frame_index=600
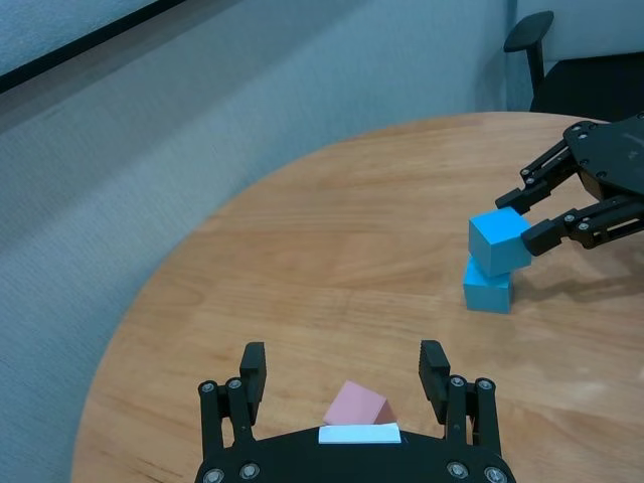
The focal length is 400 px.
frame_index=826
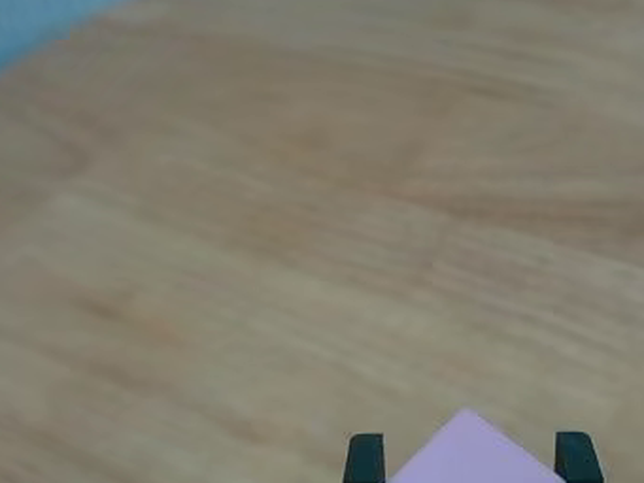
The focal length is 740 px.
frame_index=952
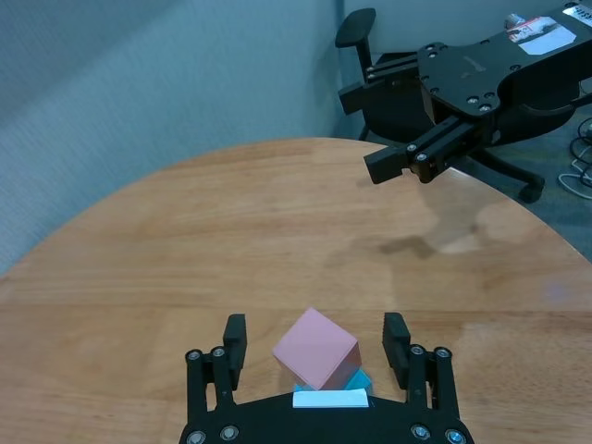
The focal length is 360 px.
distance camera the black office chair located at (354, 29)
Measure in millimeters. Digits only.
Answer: 1028
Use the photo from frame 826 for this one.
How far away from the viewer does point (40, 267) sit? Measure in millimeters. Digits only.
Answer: 302
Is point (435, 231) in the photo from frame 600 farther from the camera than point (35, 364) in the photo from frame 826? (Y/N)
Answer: Y
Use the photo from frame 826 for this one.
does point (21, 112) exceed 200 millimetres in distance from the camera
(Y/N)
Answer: Y
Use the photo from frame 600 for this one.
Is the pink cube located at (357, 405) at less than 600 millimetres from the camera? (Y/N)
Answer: Y
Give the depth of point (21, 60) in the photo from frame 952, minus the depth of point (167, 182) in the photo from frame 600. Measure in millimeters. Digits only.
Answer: -111
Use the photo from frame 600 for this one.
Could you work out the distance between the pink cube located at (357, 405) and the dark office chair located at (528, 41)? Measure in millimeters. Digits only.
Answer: 1121
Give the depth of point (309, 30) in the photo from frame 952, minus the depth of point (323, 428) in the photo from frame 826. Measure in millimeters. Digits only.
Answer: 795
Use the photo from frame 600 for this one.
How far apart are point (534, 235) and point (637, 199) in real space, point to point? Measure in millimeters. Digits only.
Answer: 53
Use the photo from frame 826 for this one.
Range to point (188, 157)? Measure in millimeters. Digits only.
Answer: 334
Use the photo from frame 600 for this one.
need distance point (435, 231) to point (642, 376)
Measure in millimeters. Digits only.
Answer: 188
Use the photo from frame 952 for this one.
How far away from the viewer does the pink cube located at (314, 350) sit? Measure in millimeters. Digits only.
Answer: 167
